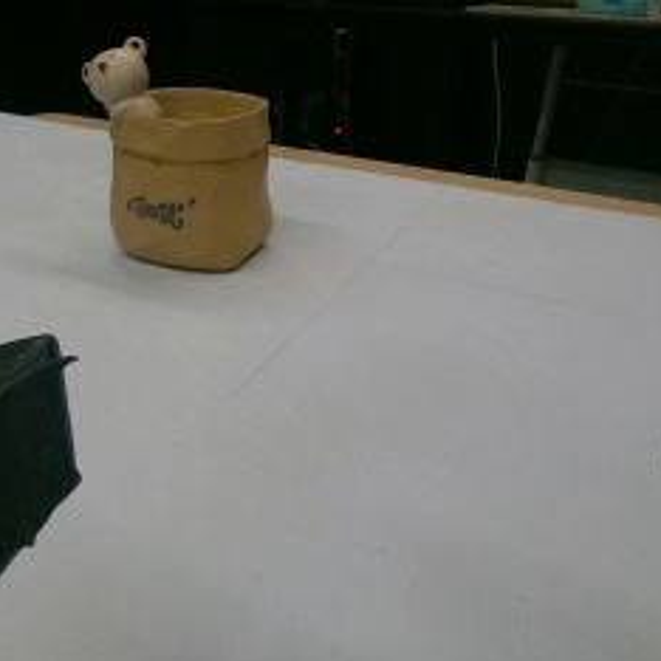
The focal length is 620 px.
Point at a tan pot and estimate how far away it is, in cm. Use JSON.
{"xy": [193, 216], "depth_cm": 29.7}
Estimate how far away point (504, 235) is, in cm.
36.7
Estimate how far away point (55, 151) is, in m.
0.50
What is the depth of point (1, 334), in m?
0.26
